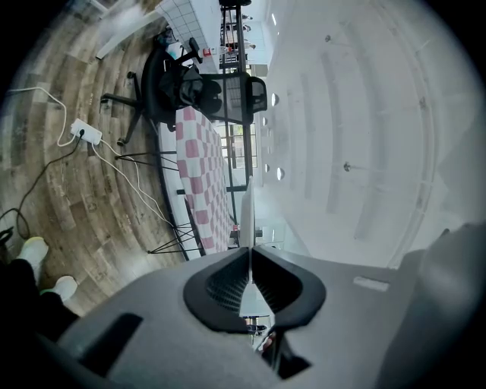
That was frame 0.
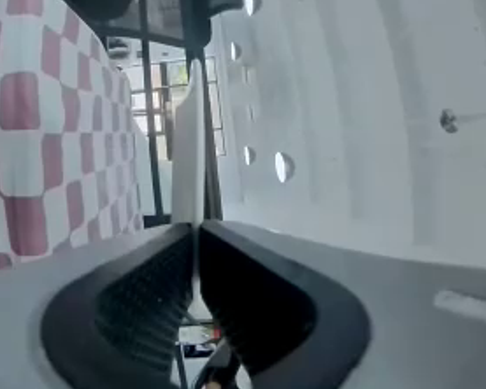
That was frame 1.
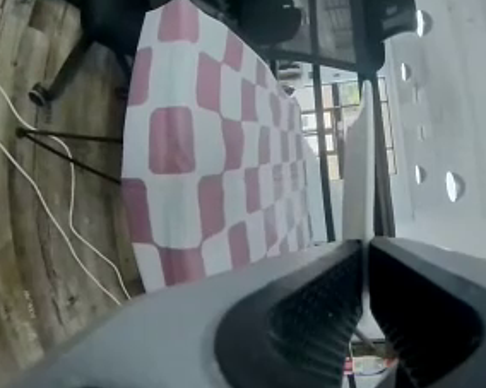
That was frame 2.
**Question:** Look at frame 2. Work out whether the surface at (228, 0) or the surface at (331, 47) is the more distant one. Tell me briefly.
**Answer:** The surface at (331, 47) lies farther out.

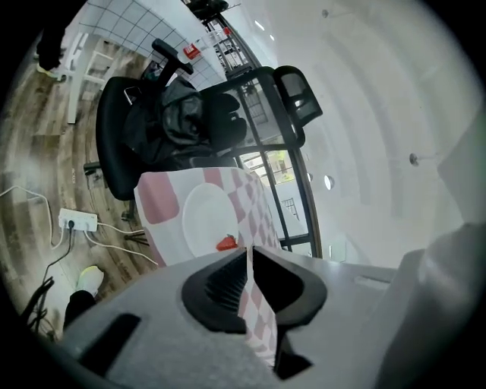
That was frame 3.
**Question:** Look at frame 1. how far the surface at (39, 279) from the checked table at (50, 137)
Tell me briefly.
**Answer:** Approximately 16 in.

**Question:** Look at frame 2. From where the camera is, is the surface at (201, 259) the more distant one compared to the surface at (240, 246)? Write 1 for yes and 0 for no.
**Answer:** 0

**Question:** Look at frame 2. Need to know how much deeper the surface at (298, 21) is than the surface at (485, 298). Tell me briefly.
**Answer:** Around 28 in, I think.

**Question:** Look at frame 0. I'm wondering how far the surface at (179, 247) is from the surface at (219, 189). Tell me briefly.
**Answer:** approx 50 in

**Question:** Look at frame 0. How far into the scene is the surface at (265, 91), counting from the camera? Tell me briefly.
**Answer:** I'd say 35 in.

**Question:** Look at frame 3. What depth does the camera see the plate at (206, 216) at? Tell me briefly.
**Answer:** Its depth is about 8 in.

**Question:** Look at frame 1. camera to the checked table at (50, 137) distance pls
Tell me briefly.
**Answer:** 14 in from the camera.

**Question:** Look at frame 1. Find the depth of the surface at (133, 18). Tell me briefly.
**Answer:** Looks like 29 in.

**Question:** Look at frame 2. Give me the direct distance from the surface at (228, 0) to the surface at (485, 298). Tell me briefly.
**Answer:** 33 in

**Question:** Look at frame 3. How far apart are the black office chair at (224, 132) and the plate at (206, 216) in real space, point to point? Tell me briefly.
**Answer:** Roughly 21 in.

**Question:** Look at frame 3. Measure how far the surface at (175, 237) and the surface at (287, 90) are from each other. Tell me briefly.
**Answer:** Approximately 32 in.

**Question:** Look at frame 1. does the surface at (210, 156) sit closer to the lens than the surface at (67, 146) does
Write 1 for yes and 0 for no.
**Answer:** 0

